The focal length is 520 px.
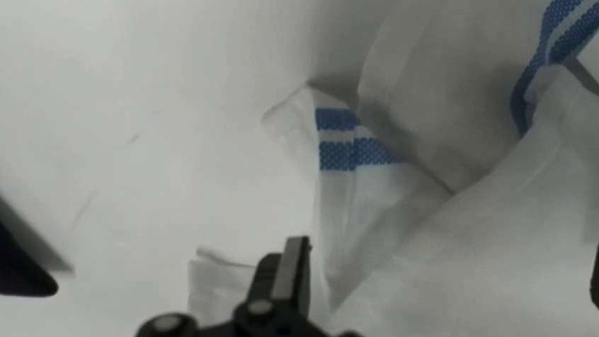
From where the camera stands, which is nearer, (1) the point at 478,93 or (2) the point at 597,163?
(2) the point at 597,163

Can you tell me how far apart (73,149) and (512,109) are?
0.654 ft

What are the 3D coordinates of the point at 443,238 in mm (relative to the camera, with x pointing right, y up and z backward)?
(53, -26, -185)

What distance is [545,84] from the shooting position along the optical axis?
0.676ft

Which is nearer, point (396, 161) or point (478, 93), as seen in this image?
point (396, 161)

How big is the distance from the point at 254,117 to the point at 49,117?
3.50 inches

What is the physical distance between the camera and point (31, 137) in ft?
0.808

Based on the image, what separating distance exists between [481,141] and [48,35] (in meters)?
0.187

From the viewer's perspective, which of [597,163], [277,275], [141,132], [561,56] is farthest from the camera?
[141,132]

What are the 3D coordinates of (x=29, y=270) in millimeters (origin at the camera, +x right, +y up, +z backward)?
(-129, -49, -262)

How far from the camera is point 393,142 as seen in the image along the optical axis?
0.753 feet

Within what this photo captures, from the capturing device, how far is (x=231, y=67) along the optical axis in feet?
0.762

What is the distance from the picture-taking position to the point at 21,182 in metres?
0.257

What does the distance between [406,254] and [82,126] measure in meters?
0.155

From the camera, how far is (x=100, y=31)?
225 millimetres

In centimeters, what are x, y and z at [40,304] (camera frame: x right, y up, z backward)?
(-13.9, -7.4, -29.2)

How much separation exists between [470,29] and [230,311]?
190mm

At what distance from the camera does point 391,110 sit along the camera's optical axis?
22.9 centimetres

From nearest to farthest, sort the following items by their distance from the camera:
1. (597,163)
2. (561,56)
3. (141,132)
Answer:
1. (597,163)
2. (561,56)
3. (141,132)

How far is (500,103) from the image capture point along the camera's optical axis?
22.4cm

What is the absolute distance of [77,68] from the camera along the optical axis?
232 mm

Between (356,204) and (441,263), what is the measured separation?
0.127ft

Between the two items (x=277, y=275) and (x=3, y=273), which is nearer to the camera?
(x=277, y=275)
